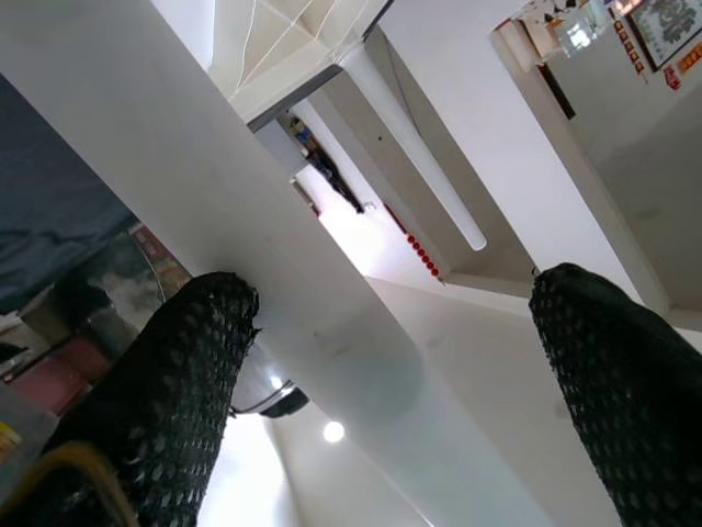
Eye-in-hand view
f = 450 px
(1) Please verify whether the lens is less than 19 cm from pixel (167, 194). (Y/N)
Solution: Y
(2) Looking at this photo, what's the depth of pixel (171, 102) in centimetres?
Solution: 8.9
(3) Which is the more faraway one, pixel (211, 347) or the leg near (221, 220)?
Solution: leg near (221, 220)
(4) Say whether pixel (114, 114) is located less than 20 cm from the camera that shot this. (Y/N)
Solution: Y
(5) Camera distance of pixel (195, 170) in centimetres?
Solution: 9.3
